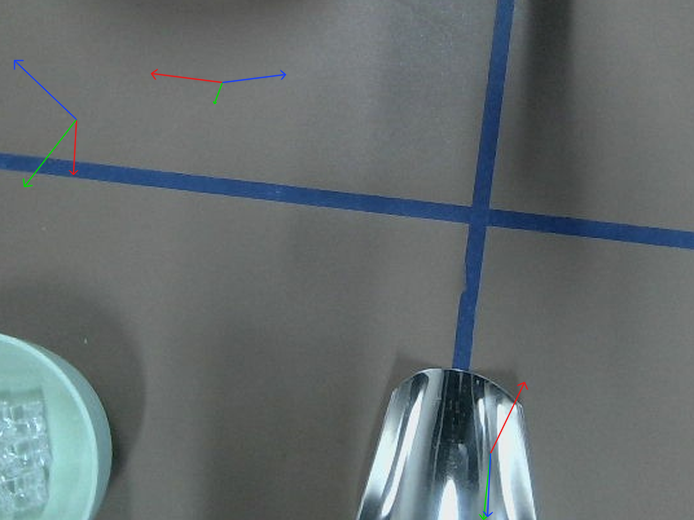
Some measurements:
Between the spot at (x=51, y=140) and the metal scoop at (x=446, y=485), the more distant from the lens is the spot at (x=51, y=140).
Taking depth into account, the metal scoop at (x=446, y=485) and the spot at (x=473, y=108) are 21 cm apart.
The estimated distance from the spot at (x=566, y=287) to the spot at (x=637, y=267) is 4 cm.
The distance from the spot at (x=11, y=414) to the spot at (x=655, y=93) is 42 cm.
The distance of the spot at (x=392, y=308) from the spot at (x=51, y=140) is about 23 cm.
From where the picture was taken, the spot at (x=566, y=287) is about 34 cm away.
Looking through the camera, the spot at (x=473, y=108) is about 35 cm away.
